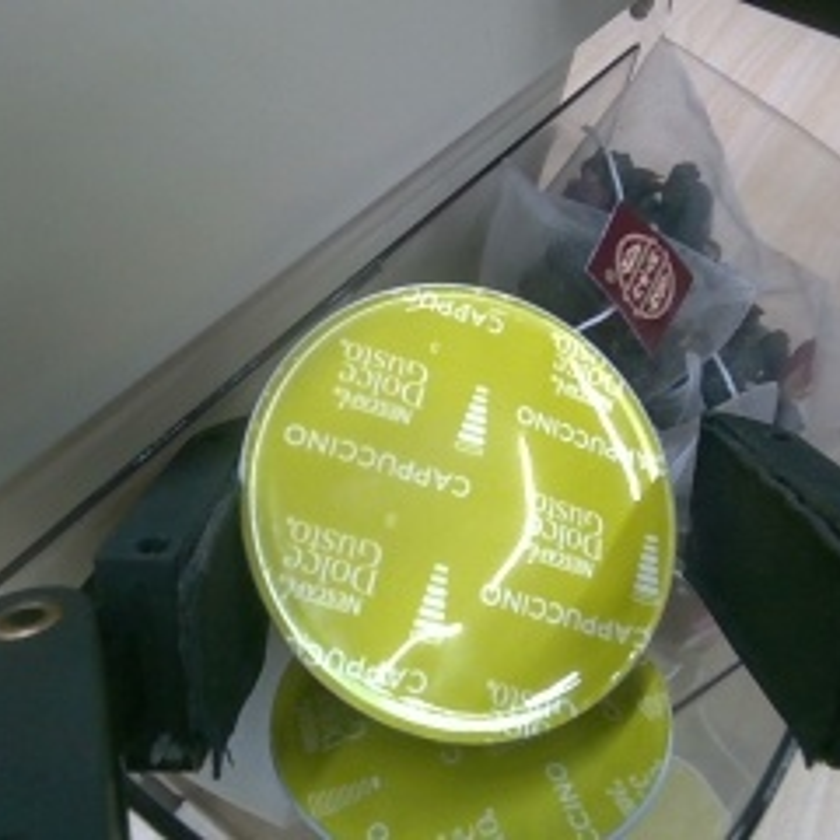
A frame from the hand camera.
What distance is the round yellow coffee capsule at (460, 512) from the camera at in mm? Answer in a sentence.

The camera is 77 mm from the round yellow coffee capsule at (460, 512).

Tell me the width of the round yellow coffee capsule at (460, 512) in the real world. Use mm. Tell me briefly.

Something like 44 mm.

